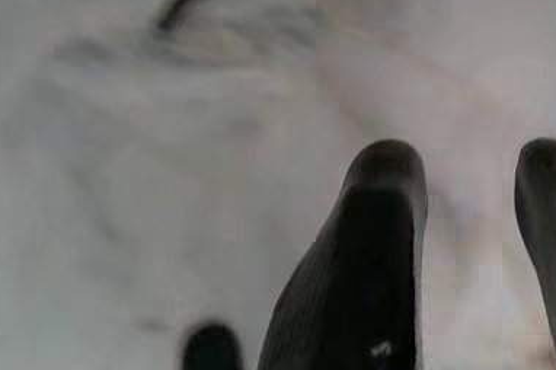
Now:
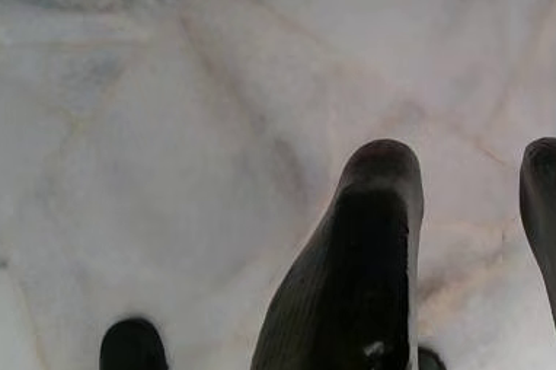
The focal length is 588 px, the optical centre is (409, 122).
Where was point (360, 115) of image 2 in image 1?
[508, 156]
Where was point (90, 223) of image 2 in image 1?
[241, 279]
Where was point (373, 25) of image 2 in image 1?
[512, 63]
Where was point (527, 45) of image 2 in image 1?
out of view
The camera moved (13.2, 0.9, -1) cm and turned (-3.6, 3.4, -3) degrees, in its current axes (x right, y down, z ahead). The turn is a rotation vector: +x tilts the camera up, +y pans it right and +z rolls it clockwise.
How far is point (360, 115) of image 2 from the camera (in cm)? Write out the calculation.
Match in image 1: (508, 156)
Lens distortion: small
Corrected for the turn = (508, 156) rotated by (3.6, -3.4, 3) degrees = (471, 123)
Shift in x = 471 - 360 = 111 px
Pixels from centre = 471 - 409 = 62 px
Depth = (focal length × move right - pixels from centre × move ahead) / shift = (588 × 13.2 - 62 × (-1)) / 111 = (7761.6 - (-62)) / 111 = 7823.6 / 111 = 70.5 cm
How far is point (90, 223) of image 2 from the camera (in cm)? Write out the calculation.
Match in image 1: (241, 279)
Lens distortion: small
Corrected for the turn = (241, 279) rotated by (3.6, -3.4, 3) degrees = (198, 233)
Shift in x = 198 - 90 = 108 px
Pixels from centre = 198 - 409 = -211 px
Depth = (focal length × move right - pixels from centre × move ahead) / shift = (588 × 13.2 - (-211) × (-1)) / 108 = (7761.6 - 211) / 108 = 7550.6 / 108 = 69.9 cm
